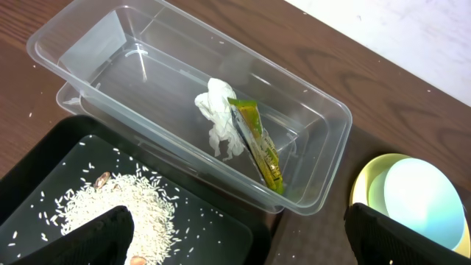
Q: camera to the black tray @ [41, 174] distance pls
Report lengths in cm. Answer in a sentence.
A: The black tray @ [41, 174] appears at a camera distance of 27.1 centimetres.
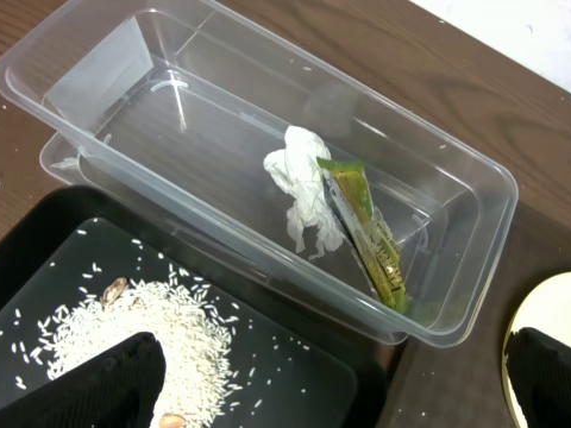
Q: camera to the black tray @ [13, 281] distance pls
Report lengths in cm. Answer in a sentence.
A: The black tray @ [13, 281] appears at a camera distance of 27.1 centimetres.
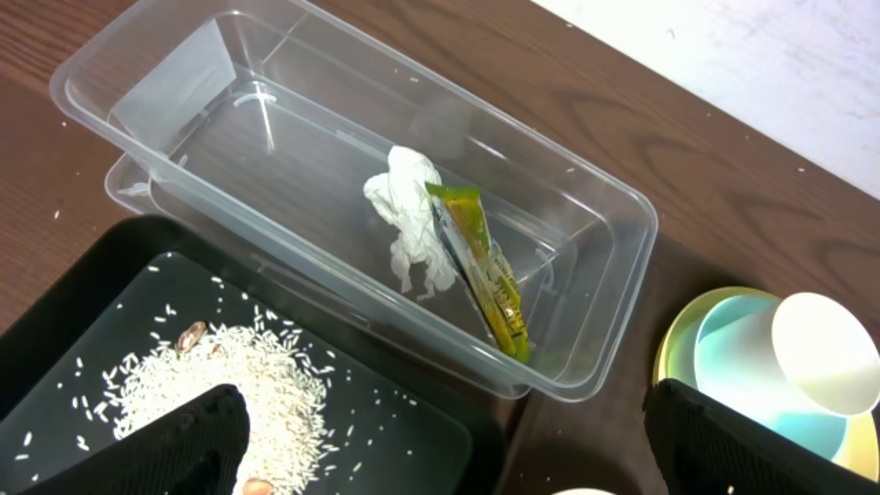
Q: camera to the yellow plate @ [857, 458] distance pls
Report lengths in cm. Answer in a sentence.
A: The yellow plate @ [857, 458] appears at a camera distance of 33.9 centimetres.
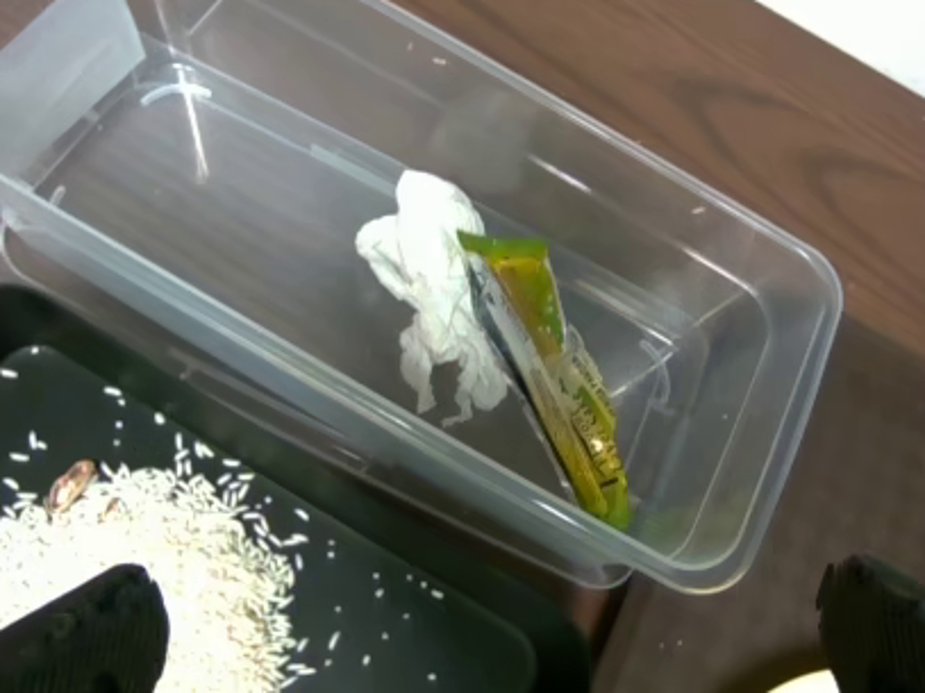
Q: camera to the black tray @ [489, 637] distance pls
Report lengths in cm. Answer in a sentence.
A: The black tray @ [489, 637] appears at a camera distance of 29.7 centimetres.
